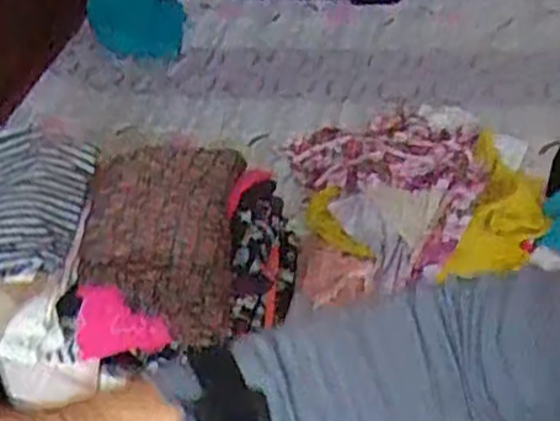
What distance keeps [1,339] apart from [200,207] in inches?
12.92

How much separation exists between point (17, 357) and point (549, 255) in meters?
0.832

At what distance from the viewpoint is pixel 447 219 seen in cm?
125.5

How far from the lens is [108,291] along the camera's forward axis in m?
1.051

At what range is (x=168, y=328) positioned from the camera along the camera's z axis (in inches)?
40.18

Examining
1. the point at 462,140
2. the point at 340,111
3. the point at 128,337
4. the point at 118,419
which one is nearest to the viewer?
the point at 118,419

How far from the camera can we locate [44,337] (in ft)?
3.508

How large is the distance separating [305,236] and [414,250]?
0.194 m

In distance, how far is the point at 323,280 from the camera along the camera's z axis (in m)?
1.247

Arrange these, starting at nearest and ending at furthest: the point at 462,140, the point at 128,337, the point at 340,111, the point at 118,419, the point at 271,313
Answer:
the point at 118,419
the point at 128,337
the point at 271,313
the point at 462,140
the point at 340,111

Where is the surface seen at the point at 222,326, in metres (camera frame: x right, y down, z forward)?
(-0.076, 0.154, 1.010)

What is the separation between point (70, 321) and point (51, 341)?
0.132 ft

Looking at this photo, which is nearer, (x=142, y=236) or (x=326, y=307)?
(x=142, y=236)

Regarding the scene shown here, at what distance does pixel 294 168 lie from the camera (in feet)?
5.158

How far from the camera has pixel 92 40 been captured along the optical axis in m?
1.960

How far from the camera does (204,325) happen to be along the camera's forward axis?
1009mm

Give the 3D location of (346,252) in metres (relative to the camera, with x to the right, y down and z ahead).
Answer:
(0.110, 0.070, 1.253)

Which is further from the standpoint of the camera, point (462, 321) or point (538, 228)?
point (538, 228)

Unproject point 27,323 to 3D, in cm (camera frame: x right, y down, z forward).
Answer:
(-34.6, 15.5, 106.0)

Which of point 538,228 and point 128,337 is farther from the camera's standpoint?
point 538,228

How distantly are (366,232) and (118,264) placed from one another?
16.43 inches

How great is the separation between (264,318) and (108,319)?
0.228 metres

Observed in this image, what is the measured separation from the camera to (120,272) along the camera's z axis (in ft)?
3.449
